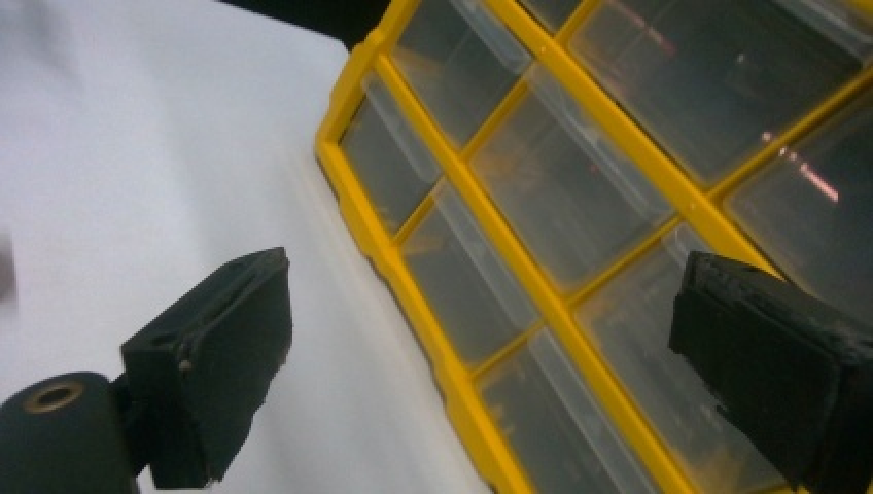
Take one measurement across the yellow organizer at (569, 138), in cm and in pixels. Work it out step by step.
Actual size: about 30.0 cm
Edge pixels: (361, 247), (863, 247)
Size in pixels = 863 - 361 = 502 px
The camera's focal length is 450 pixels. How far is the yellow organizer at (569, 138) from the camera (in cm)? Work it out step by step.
Distance = focal length * actual size / size in pixels = 450 * 30.0 / 502 = 26.9 cm
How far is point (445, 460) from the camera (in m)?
0.29
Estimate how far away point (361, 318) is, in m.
0.33
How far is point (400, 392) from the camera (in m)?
0.31
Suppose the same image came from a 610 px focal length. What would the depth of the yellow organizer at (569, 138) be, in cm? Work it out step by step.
Distance = focal length * actual size / size in pixels = 610 * 30.0 / 502 = 36.5 cm
